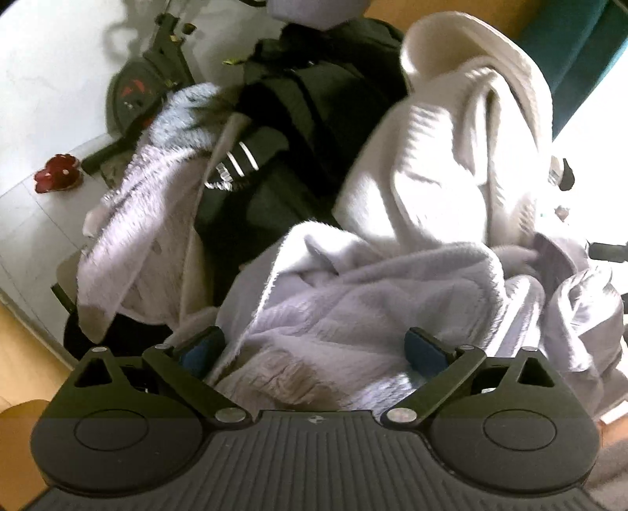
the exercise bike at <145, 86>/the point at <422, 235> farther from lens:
The exercise bike at <145, 86>.
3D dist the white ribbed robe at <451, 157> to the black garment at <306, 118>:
10.6 cm.
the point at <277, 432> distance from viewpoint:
5.4 cm.
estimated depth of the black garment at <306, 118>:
19.7 cm.
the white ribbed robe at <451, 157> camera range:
17.0 cm.
